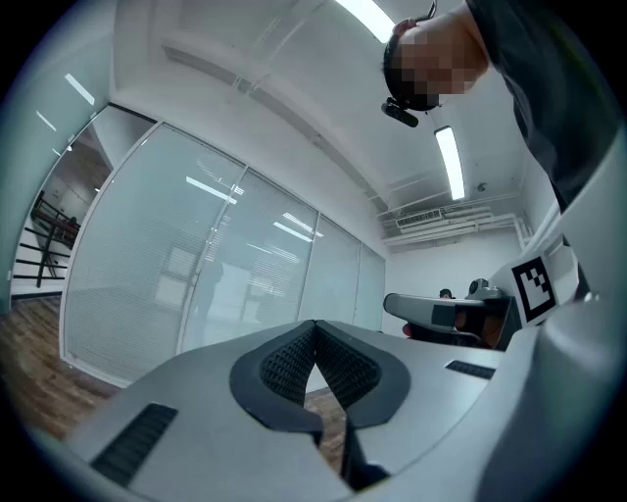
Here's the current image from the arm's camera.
The depth of point (363, 316) is 2.41 m.
The depth of point (330, 164) is 2.39 m.
From point (330, 164) to point (206, 336) it is 2.90 m.
From the lens, point (257, 313) is about 1.27 m away.
